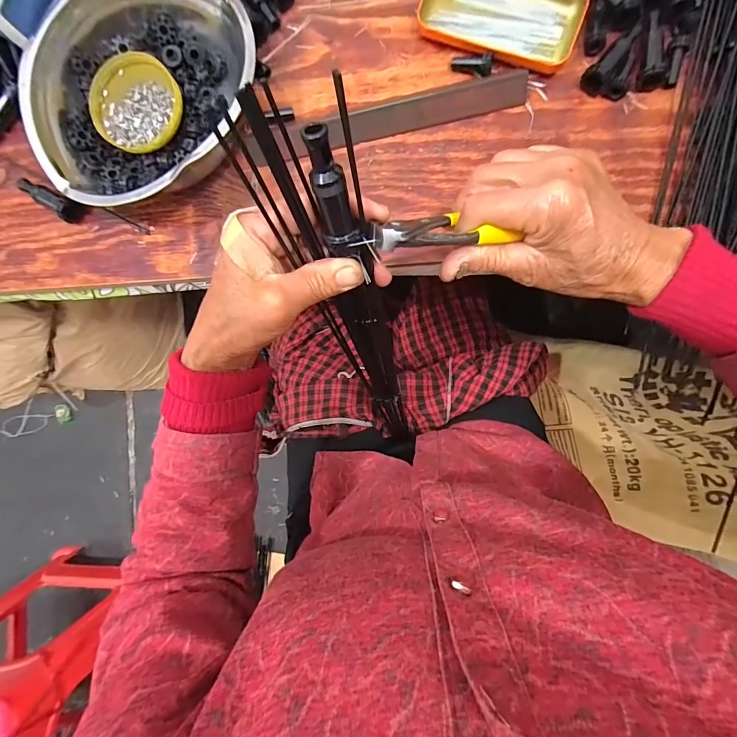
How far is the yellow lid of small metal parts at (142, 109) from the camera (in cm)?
37.3
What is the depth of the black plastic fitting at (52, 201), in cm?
39.9
